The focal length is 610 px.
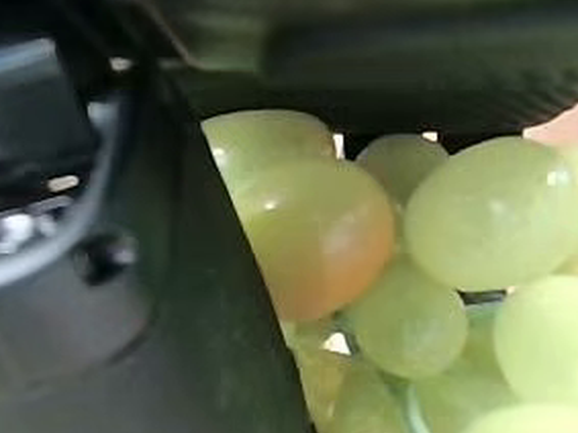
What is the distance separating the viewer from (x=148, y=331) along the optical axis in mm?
50

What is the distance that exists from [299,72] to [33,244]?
27 millimetres

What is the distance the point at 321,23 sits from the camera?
0.163ft

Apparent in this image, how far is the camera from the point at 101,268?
4.9cm

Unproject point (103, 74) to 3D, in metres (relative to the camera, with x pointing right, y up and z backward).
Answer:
(-0.016, 0.012, -0.055)

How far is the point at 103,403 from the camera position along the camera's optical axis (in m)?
0.053

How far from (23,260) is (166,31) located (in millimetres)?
22

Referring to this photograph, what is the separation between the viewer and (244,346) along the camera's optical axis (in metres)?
0.060

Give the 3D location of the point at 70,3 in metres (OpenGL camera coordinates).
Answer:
(-0.016, 0.015, -0.048)

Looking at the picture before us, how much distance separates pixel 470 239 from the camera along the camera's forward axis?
0.279ft

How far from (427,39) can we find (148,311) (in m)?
0.031

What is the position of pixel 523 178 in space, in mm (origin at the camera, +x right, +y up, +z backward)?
(32, 5, -83)

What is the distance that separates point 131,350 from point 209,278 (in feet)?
0.033

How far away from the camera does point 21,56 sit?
1.89 inches

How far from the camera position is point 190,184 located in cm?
5.8

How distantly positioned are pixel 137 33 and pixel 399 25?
0.022 meters

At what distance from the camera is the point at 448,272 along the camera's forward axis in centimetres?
8.7
